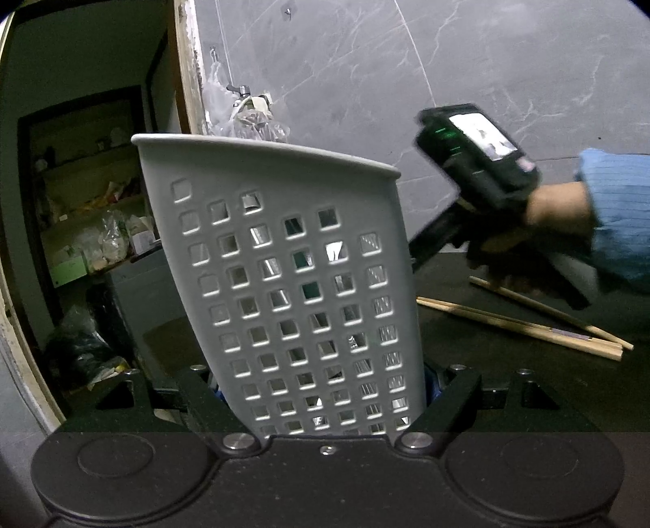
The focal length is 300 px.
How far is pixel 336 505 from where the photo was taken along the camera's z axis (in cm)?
4.1

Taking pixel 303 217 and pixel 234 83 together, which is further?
pixel 234 83

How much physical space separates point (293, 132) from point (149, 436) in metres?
0.79

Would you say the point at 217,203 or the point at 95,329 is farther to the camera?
the point at 95,329

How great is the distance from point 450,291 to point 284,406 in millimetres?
309

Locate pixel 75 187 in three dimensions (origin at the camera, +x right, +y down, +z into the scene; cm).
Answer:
(-166.3, -62.0, 140.8)

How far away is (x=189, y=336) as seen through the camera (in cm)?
44.4

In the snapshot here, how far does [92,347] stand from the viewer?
48.90 inches

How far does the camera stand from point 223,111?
2.376 feet

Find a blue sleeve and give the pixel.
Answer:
(609,215)

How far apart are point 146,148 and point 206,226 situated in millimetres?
34

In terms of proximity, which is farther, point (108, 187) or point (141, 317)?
point (108, 187)

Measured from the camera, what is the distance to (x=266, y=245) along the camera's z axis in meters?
0.09

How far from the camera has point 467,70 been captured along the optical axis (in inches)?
14.82

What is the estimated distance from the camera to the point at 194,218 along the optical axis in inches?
3.34

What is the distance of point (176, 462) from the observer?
0.156 ft

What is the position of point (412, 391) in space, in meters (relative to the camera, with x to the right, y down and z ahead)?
(0.030, 0.039, 0.102)

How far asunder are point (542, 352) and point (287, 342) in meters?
0.21

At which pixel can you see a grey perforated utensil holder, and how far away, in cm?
[293,260], 9.1 cm
